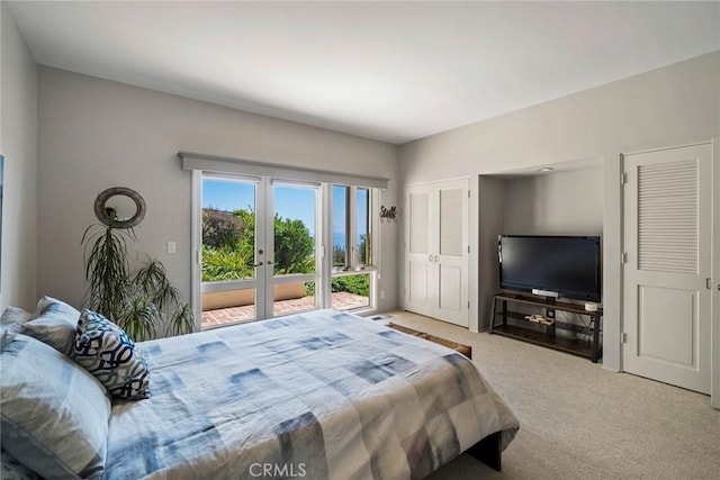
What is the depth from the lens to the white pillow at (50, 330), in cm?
138.2
